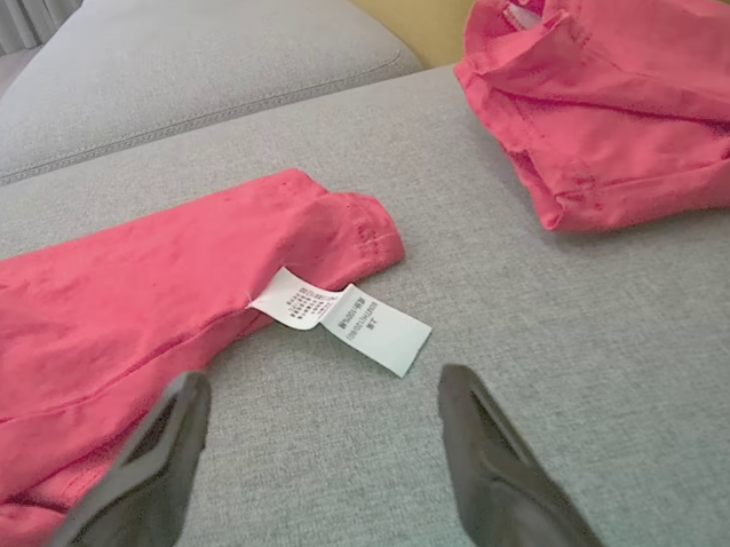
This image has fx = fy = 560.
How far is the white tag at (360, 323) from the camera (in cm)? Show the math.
Actual size ≈ 6.1 cm
Opposite edges: (270, 282), (419, 350)
Size in pixels = √((419 − 270)² + (350 − 282)²) = 164 px
Distance from the camera = focal length × actual size / size in pixels = 560 × 6.1 / 164 = 20.8 cm
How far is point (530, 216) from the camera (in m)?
0.24
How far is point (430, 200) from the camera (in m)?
0.26
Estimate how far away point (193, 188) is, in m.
0.31
